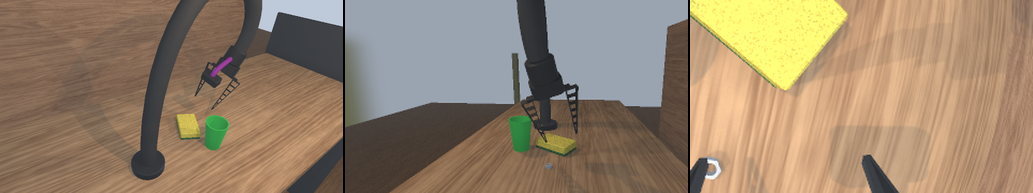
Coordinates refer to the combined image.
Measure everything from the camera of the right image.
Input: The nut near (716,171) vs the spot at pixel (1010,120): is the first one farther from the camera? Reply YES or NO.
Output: NO
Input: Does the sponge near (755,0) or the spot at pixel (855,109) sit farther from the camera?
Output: The spot at pixel (855,109) is further away.
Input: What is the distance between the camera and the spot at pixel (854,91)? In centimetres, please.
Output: It's about 20.7 centimetres away.
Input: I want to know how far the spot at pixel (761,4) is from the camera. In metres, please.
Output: It's about 0.141 metres away.
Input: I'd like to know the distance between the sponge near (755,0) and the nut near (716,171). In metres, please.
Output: Around 0.107 metres, point to point.
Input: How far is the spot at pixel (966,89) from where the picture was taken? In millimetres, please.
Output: About 277 millimetres from the camera.
